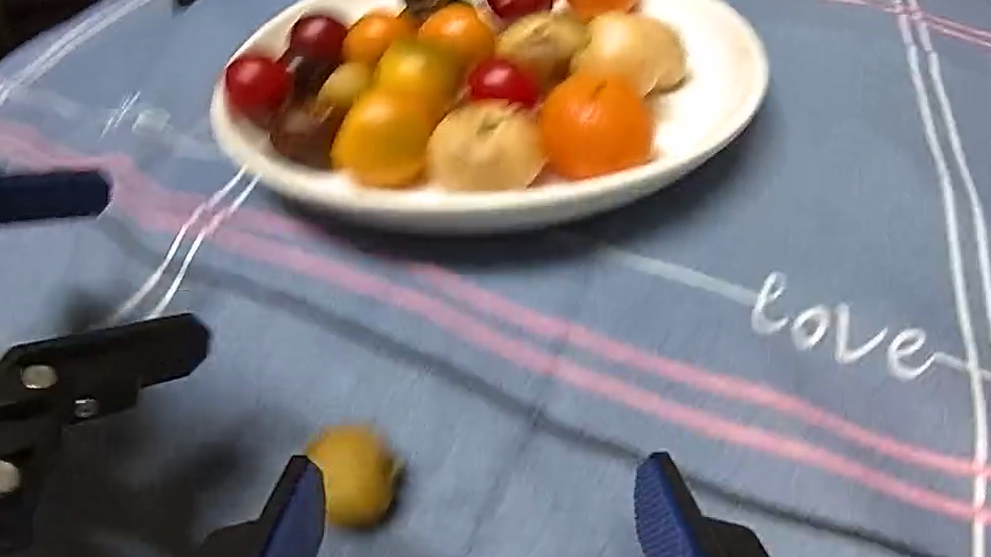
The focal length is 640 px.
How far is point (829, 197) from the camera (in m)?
0.227
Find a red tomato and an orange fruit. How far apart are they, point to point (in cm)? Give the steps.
Red tomato: at (256, 82), depth ≈ 25.1 cm
Orange fruit: at (593, 119), depth ≈ 22.0 cm
Offset in the image plane ≈ 13.9 cm
Depth offset = 25.1 − 22.0 = 3.1 cm
Distance = √(offset in the image plane² + depth offset²) = √(13.9² + 3.1²) = 14.2 cm
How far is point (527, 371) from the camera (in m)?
0.195
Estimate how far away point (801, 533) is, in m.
0.150
